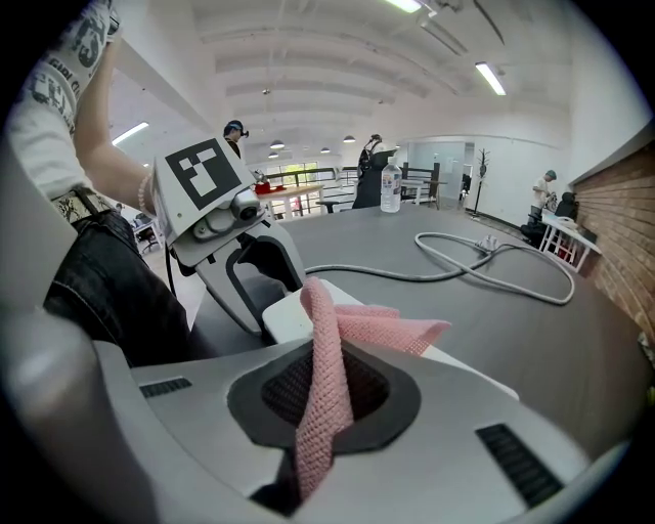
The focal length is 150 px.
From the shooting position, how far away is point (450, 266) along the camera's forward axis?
0.234 m

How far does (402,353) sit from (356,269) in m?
0.175

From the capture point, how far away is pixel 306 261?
288 millimetres

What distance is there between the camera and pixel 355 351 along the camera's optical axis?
0.272 feet

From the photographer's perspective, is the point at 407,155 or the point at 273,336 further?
the point at 407,155

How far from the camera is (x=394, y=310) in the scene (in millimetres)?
134

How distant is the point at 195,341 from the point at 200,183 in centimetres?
17.9

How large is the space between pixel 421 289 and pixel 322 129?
594.1 centimetres

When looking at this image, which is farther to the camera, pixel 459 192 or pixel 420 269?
pixel 459 192

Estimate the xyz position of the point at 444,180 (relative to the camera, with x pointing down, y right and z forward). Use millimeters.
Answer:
(-2563, 3712, 4005)

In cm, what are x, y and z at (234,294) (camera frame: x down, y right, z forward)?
(3.3, -9.1, 13.3)

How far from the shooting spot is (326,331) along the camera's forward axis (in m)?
0.090

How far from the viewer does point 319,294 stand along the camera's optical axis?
112 millimetres

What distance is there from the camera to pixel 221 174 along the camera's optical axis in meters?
0.112

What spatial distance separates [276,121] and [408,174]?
4.522m

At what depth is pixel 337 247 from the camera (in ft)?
1.086

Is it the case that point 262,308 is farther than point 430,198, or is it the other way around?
point 430,198
